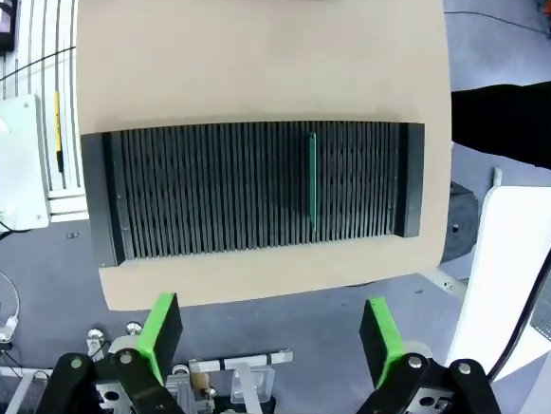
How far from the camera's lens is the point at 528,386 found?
2.36 meters

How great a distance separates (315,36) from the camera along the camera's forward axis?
45.2cm

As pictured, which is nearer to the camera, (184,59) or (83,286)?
(184,59)

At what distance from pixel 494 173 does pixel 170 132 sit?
189.9 centimetres

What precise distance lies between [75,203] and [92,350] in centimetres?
111.8

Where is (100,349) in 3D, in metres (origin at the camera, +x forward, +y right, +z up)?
(1.319, -0.802, -0.658)

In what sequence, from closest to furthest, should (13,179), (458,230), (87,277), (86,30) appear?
1. (86,30)
2. (13,179)
3. (458,230)
4. (87,277)

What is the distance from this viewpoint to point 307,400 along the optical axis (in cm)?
173.0

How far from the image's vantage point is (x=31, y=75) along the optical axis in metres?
0.47

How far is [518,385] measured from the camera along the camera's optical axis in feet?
7.45

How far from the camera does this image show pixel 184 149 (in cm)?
43.0

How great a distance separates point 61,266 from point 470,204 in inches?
68.42

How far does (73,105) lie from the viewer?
50.7cm

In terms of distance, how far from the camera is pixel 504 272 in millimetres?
679

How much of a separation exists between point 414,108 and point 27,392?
220.2 cm

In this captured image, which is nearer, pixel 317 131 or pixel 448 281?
pixel 317 131

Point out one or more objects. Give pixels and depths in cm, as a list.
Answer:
- ribbed rack (200, 190): 44.4 cm

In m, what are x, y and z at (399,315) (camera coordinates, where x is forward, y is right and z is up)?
(1.732, 0.691, -0.599)
